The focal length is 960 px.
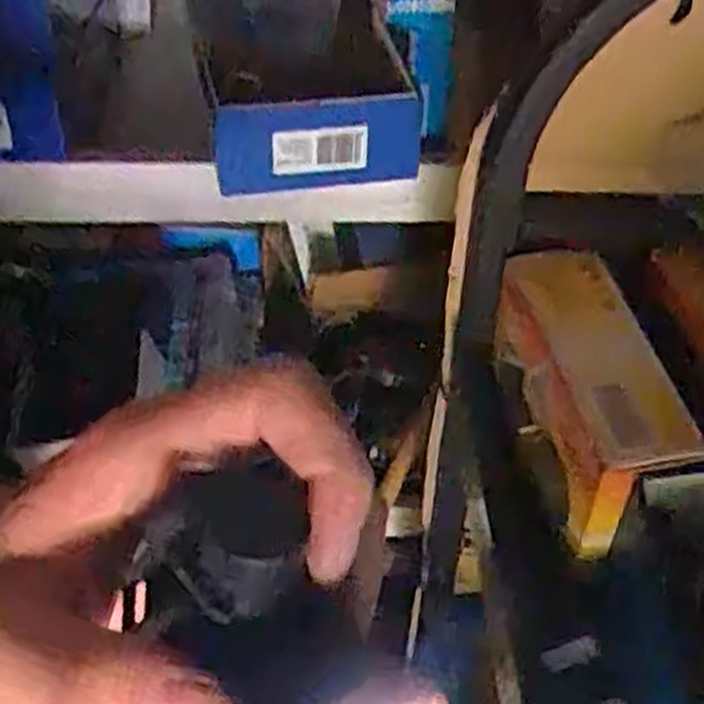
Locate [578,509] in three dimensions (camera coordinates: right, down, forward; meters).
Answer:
(0.102, 0.071, 0.424)

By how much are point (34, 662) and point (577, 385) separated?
277mm

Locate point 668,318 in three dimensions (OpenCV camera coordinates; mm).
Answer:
(160, -17, 478)

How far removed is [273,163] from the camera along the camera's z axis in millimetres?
626

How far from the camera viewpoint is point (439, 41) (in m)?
0.699

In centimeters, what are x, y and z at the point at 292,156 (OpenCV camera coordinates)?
(-3.7, -12.4, 62.4)

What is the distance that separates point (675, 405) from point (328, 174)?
0.319m

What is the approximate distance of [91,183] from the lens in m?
0.702

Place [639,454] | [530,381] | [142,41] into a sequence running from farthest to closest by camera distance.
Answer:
1. [142,41]
2. [530,381]
3. [639,454]

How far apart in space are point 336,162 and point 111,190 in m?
0.180

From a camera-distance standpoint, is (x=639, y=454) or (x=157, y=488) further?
(x=639, y=454)

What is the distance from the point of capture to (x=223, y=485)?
0.232 metres

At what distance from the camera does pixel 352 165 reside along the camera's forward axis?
62.6 centimetres

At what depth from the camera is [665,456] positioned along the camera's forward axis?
0.387m

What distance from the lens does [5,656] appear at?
0.729 ft

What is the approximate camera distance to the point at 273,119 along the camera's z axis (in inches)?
23.67

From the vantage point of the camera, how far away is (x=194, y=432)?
0.772 feet

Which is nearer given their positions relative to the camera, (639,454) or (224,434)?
(224,434)

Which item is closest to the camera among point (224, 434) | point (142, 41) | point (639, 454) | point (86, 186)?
point (224, 434)

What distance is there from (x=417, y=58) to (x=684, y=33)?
0.295 m

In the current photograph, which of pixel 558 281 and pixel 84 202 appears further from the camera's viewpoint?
pixel 84 202

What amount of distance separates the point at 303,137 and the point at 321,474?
0.422m

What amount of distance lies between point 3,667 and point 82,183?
0.529m
